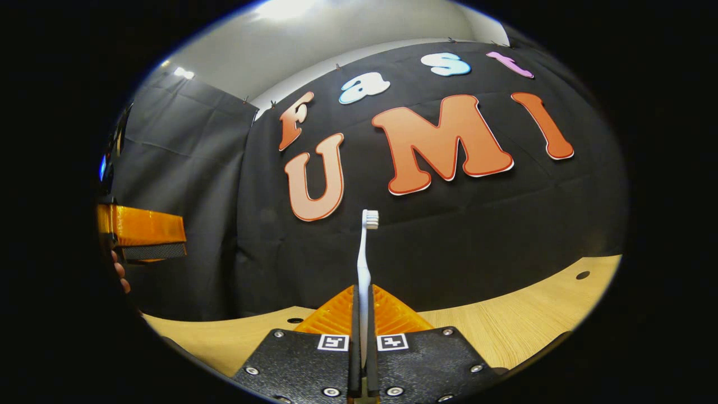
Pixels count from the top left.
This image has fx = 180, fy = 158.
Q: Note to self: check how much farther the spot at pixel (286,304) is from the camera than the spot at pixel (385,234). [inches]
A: Approximately 3.2 in.
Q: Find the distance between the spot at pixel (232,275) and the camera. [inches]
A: It's 20.5 in away.
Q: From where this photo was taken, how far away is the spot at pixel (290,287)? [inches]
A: That's 21.7 in.
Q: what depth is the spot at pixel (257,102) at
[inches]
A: Around 41.2 in.
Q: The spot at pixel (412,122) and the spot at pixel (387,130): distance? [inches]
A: It comes to 2.9 in.
